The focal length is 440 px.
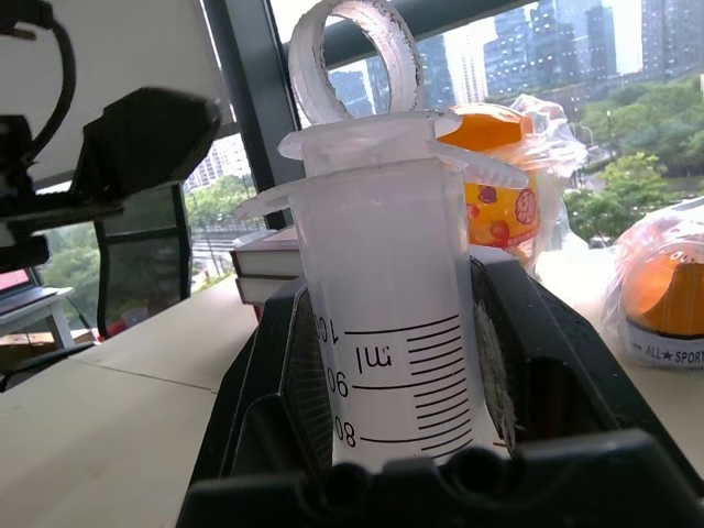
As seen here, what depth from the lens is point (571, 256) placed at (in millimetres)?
564

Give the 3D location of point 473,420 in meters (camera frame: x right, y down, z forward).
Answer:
(0.026, 0.032, 0.089)

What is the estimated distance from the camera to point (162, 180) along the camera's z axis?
6.67 inches

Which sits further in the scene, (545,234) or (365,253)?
(545,234)

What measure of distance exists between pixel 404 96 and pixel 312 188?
2.6 centimetres

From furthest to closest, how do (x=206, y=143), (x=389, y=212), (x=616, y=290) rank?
(x=616, y=290), (x=206, y=143), (x=389, y=212)

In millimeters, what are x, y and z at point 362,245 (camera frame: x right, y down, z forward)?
(3, -3, 81)

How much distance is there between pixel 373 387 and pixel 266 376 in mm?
25

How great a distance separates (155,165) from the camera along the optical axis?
0.166 m

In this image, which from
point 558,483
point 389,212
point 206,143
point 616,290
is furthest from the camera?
point 616,290

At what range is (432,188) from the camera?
0.081 m

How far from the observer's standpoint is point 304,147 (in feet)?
0.288

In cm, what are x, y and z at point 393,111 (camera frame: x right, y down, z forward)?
(0.9, -2.9, 8.2)

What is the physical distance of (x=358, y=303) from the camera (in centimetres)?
8.2

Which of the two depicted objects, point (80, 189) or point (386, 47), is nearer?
point (386, 47)

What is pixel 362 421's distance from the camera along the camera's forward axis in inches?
3.38

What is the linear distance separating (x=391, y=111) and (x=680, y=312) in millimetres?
322

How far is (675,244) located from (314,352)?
1.175 feet

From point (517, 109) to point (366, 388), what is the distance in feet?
1.549

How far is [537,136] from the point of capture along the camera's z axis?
0.434 metres

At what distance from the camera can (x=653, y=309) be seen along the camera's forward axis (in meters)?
0.313

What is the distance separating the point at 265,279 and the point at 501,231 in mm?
289
